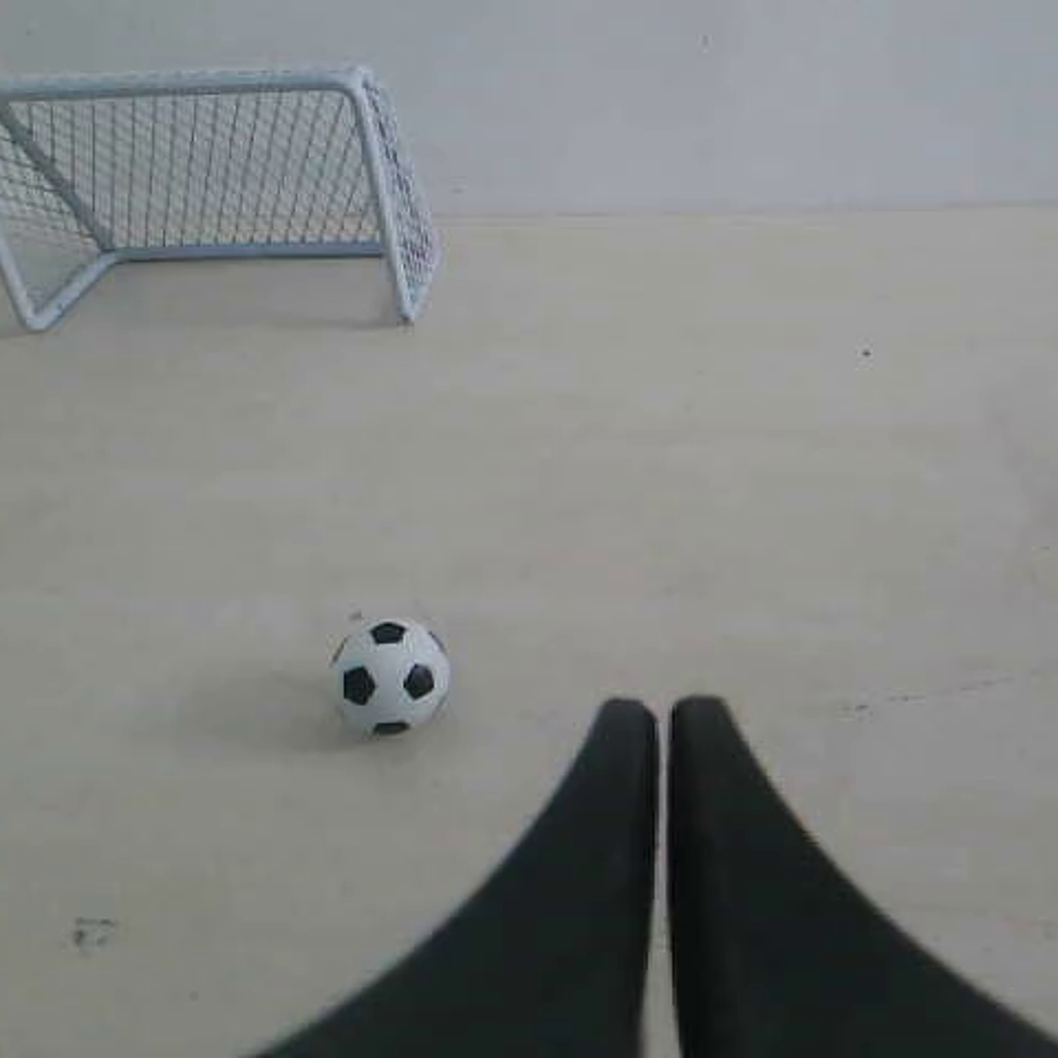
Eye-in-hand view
Query: Set the gripper width for the soccer ball: how wide is it? No need to be exact.
Result: 3 centimeters
Query: Of the soccer ball and the goal, which is a longer way from the camera?
Result: The goal
